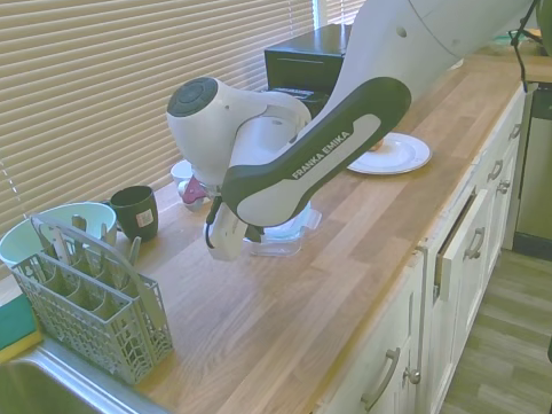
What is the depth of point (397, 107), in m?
0.436
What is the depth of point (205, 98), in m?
0.540
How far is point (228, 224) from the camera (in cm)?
64.7
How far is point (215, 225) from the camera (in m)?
0.639
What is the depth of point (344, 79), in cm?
44.5
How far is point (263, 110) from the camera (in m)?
0.559
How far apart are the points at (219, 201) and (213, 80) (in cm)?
17.7
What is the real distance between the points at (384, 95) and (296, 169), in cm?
12.3
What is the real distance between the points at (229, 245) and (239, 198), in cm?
17.4
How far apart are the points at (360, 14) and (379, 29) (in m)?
0.042
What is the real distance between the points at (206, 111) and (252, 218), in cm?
13.7
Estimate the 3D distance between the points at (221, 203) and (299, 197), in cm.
18.2
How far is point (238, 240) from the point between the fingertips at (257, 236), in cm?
13.3
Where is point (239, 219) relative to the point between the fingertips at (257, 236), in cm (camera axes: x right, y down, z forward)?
-0.7, -4.8, -13.3
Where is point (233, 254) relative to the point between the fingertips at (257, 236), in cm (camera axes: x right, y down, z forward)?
-1.4, 0.2, -14.9
